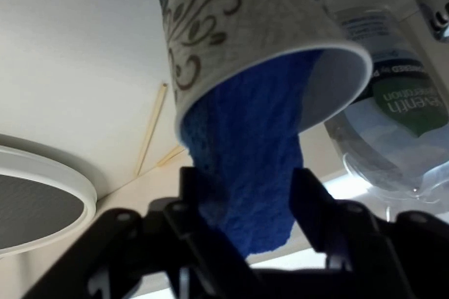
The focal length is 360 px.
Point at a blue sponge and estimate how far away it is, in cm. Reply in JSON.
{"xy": [240, 122], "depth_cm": 15.0}
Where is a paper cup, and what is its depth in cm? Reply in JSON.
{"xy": [245, 19], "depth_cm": 12.8}
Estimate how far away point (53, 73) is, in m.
0.284
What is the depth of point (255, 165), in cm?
15.8
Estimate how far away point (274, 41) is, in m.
0.122
